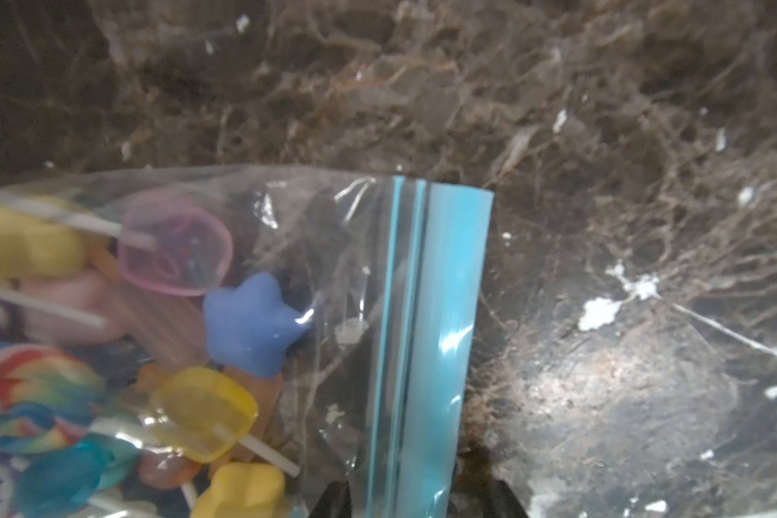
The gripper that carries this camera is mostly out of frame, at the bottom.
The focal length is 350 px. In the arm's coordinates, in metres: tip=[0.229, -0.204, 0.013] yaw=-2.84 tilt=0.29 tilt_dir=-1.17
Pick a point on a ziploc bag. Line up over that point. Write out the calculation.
Ziploc bag: at (274, 299)
Spot straight below the gripper: (416, 494)
Error right in the image ≈ -0.035 m
Error up in the image ≈ 0.054 m
Image right, in the arm's axes = (cos(yaw), sin(yaw)) = (cos(-2.84), sin(-2.84)) = (-0.955, -0.297)
Image up, in the arm's axes = (-sin(yaw), cos(yaw)) = (0.297, -0.955)
Move = error right × image right + error up × image up = -0.035 × (-0.955, -0.297) + 0.054 × (0.297, -0.955) = (0.049, -0.041) m
New position = tip + move = (0.229, -0.204) + (0.049, -0.041) = (0.278, -0.245) m
Distance to move = √(0.049² + (-0.041)²) = 0.064 m
Lined up already (within 0.02 m)? 0.064 ≥ 0.02, so no
